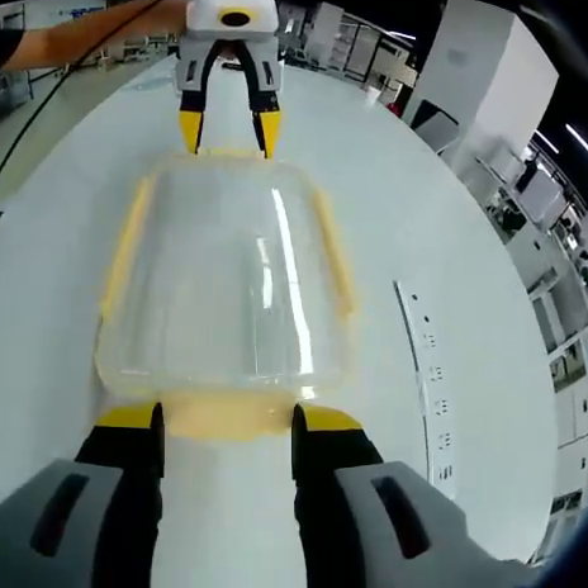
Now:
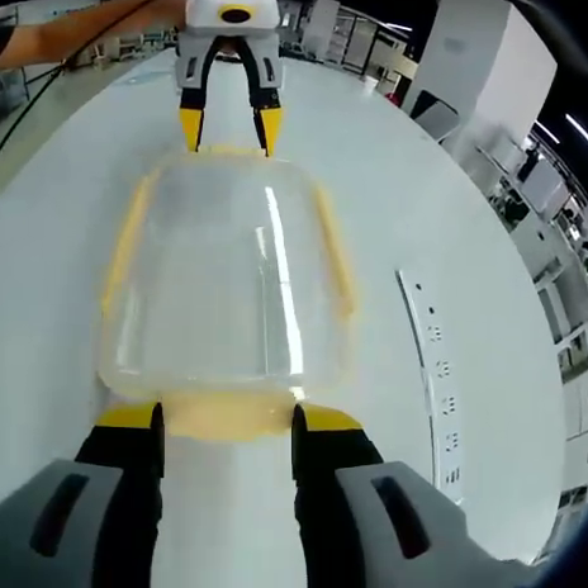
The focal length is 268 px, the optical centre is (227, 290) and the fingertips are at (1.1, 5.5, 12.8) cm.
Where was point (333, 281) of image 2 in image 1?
[333, 282]
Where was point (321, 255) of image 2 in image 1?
[320, 257]
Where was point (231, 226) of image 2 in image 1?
[229, 228]
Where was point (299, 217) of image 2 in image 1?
[299, 219]
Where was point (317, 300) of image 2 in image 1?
[317, 302]
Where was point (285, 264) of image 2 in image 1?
[293, 263]
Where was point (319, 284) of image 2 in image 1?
[319, 285]
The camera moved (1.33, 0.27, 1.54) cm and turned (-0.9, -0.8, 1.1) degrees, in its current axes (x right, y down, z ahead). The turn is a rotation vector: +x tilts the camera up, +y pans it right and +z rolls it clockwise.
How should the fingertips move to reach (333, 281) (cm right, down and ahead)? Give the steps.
In image 1: (333, 282)
Lens distortion: small
With the camera's turn undone = (333, 282) rotated by (0.9, 0.8, -1.1) degrees = (337, 276)
Shift in y = 276 − 281 = -5 px, too small to triangulate
Estimated depth ≈ 24.5 cm
Right of the camera ≈ 10.3 cm
Down from the camera ≈ -0.9 cm
Offset = (right, down, depth) − fingertips = (10.3, -0.9, 24.5) − (1.1, 5.5, 12.8) = (9.2, -6.4, 11.7) cm
Between the fingers? no
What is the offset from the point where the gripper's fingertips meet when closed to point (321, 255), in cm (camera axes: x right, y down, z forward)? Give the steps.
In image 1: (320, 257)
Lens distortion: small
With the camera's turn undone = (320, 257) rotated by (0.9, 0.8, -1.1) degrees = (324, 251)
Shift in y = 251 − 255 = -4 px, too small to triangulate
Estimated depth ≈ 25.6 cm
Right of the camera ≈ 9.4 cm
Down from the camera ≈ -3.6 cm
Offset = (right, down, depth) − fingertips = (9.4, -3.6, 25.6) − (1.1, 5.5, 12.8) = (8.3, -9.1, 12.8) cm
Between the fingers? no
